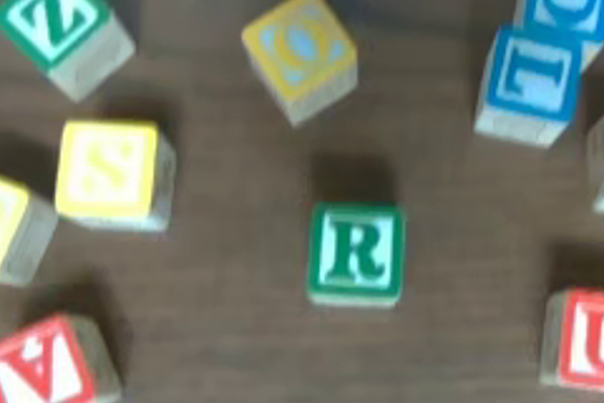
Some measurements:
Input: In this gripper camera view, is the green-topped cube seen at <356, 238> too wide to fit between fingers that open to 5cm? Return a boolean.
Output: False
Input: Is the measured width of the yellow-topped cube seen at <295, 39> below 5cm? Return a boolean.
Output: True
Input: To place the green-topped cube seen at <356, 238> at the yellow-topped cube seen at <295, 39>, would a person move it down or up in the picture?
Output: Up.
